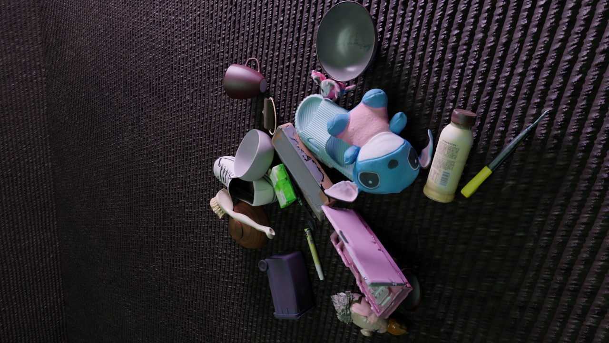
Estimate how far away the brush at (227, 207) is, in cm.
114.7
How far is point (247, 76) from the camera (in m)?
1.056
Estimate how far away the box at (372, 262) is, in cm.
87.2
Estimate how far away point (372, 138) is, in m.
0.772
